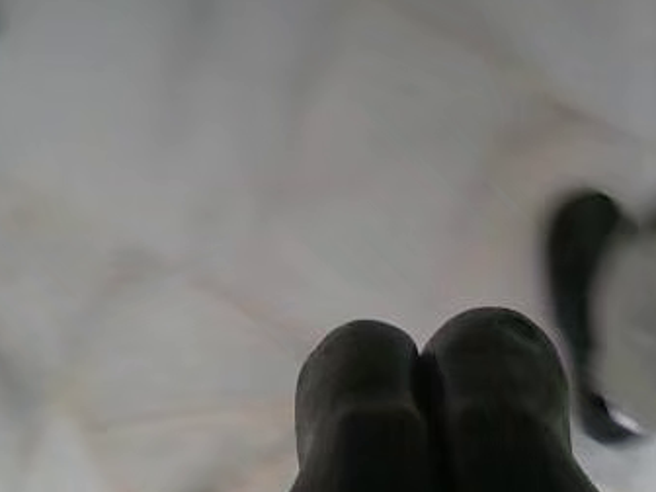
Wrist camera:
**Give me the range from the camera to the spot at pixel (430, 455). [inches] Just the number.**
3

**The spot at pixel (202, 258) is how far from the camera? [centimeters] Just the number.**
63

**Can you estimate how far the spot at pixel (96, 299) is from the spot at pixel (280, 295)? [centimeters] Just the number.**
15

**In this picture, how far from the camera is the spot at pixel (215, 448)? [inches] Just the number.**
25

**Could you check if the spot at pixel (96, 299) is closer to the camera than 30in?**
Yep

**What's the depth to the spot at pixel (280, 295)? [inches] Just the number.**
24

